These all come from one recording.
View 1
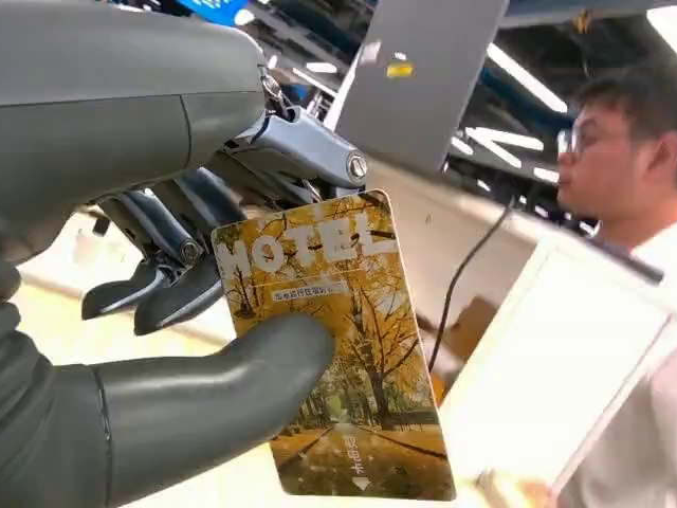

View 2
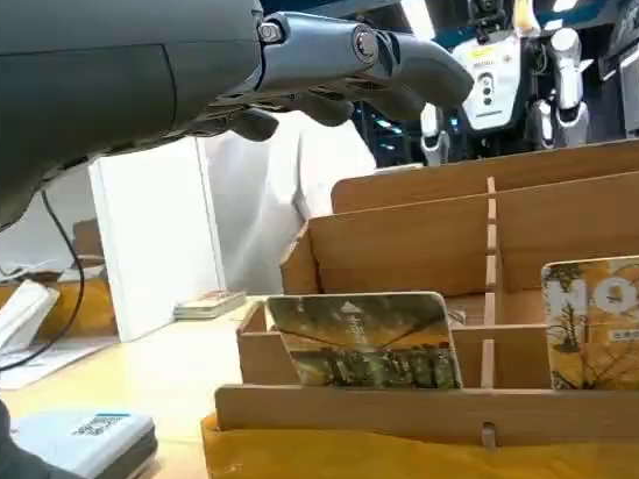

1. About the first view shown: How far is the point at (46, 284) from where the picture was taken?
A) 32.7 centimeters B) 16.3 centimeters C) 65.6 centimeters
A
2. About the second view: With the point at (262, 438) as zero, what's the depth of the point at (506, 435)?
-2.8 centimeters.
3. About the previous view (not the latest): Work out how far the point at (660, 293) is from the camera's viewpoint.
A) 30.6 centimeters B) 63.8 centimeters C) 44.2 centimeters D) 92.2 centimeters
C
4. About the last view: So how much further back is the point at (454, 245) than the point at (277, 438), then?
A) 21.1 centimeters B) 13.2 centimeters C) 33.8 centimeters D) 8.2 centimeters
D
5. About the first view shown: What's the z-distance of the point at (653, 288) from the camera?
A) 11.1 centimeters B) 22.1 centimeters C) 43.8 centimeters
C
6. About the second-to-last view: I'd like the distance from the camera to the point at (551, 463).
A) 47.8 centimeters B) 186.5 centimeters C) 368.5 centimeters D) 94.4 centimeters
A
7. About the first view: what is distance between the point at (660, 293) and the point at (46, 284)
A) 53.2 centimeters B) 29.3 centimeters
A
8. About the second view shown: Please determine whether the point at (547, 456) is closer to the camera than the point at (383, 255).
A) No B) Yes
B
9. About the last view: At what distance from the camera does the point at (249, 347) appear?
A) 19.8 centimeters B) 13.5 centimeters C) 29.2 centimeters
A
